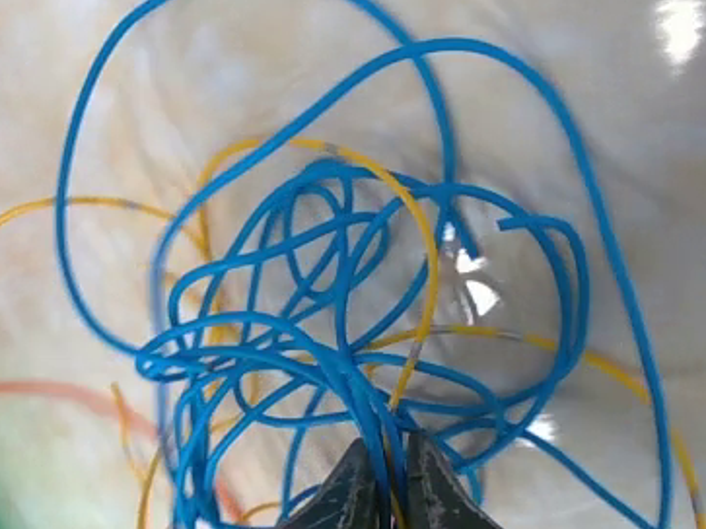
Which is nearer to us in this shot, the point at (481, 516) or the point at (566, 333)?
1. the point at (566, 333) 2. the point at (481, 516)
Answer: 2
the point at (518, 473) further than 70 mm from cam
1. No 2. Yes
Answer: 2
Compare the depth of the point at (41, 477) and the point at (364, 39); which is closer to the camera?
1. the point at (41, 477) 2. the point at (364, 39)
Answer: 2
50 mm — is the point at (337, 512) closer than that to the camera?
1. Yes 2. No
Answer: 2
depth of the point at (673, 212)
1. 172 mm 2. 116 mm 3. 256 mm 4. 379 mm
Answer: 2
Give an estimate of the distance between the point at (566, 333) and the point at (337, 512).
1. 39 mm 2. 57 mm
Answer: 2
